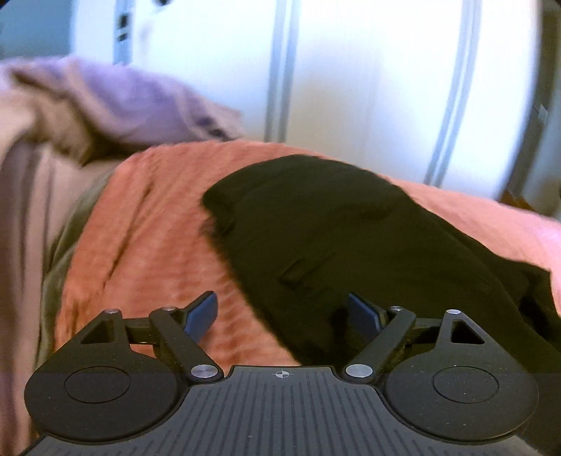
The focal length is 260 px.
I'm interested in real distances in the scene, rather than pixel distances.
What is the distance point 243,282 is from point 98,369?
15.8 cm

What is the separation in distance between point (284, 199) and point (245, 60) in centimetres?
119.0

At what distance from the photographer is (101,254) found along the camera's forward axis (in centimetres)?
20.7

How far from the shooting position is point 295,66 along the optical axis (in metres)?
1.08

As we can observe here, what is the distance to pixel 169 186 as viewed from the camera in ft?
1.01

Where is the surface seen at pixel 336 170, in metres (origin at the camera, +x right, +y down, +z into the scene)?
(0.058, -0.072, 0.268)

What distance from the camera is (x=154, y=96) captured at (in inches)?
16.24

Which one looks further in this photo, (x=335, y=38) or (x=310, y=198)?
(x=335, y=38)

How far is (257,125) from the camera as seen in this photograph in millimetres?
1281

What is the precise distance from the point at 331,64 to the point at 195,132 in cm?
95.4

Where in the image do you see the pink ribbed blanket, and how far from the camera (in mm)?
(147, 225), 261 mm

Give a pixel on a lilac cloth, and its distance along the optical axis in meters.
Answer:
[116, 102], 0.370 meters

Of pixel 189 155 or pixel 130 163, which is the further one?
pixel 189 155

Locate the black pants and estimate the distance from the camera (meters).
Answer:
[333, 228], 0.226 meters

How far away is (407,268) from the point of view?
8.22 inches

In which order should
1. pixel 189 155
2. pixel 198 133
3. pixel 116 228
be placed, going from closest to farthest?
pixel 116 228 → pixel 189 155 → pixel 198 133

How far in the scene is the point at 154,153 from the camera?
32.9 centimetres

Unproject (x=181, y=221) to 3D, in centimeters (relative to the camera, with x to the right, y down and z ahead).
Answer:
(-10.7, -1.8, 26.8)

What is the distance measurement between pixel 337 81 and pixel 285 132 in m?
0.38

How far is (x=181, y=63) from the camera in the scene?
1081 millimetres

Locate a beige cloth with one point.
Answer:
(21, 196)
